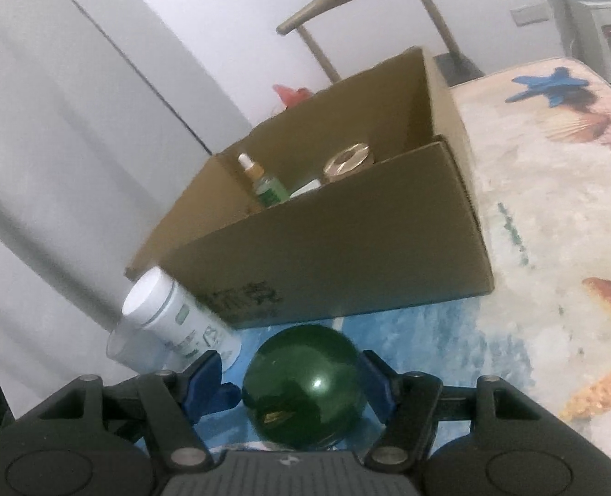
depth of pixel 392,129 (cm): 37.0
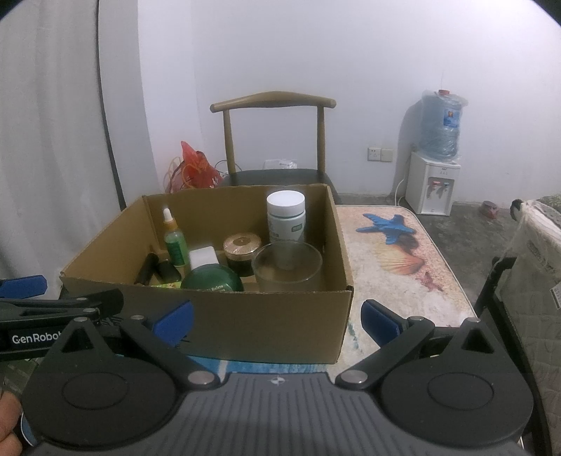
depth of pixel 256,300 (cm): 20.4
